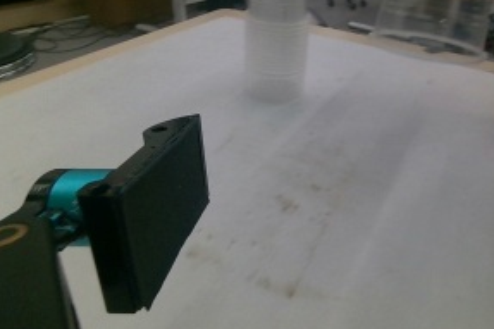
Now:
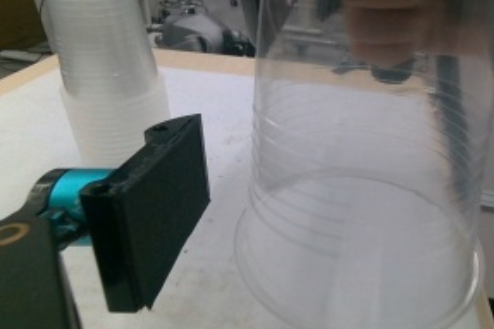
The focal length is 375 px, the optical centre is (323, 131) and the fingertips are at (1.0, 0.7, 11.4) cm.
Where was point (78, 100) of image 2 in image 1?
[257, 21]
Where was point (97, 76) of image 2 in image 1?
[273, 4]
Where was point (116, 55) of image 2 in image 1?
out of view
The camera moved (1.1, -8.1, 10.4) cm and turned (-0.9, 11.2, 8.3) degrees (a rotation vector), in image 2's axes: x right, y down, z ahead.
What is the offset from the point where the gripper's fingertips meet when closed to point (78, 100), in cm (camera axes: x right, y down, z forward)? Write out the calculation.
Same point in image 1: (257, 21)
Lens distortion: small
Without the rotation = (257, 21) rotated by (0.9, -11.2, -8.3) degrees = (160, 25)
Shift in x = 160 - 78 = 82 px
Pixels from centre = 160 - 323 = -163 px
Depth = (focal length · move right - pixels from centre · move ahead) / shift = (375 · 1.1 - (-163) · 10.4) / 82 = (412.5 - (-1695.2)) / 82 = 2107.7 / 82 = 25.7 cm
Right of the camera ≈ -17.0 cm
Down from the camera ≈ -2.1 cm
From the fingertips = (right, down, depth) - fingertips = (-17.0, -2.1, 25.7) - (1.0, 0.7, 11.4) = (-18.0, -2.8, 14.3) cm
Would closing now pinch that exact spot? no
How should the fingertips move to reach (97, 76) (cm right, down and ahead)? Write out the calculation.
Same point in image 1: (273, 4)
Lens distortion: small
Without the rotation = (273, 4) rotated by (0.9, -11.2, -8.3) degrees = (175, 5)
Shift in x = 175 - 97 = 78 px
Pixels from centre = 175 - 323 = -148 px
Depth = (focal length · move right - pixels from centre · move ahead) / shift = (375 · 1.1 - (-148) · 10.4) / 78 = (412.5 - (-1539.2)) / 78 = 1951.7 / 78 = 25.0 cm
Right of the camera ≈ -15.3 cm
Down from the camera ≈ -3.7 cm
From the fingertips = (right, down, depth) - fingertips = (-15.3, -3.7, 25.0) - (1.0, 0.7, 11.4) = (-16.3, -4.4, 13.6) cm
Would closing now pinch that exact spot? no
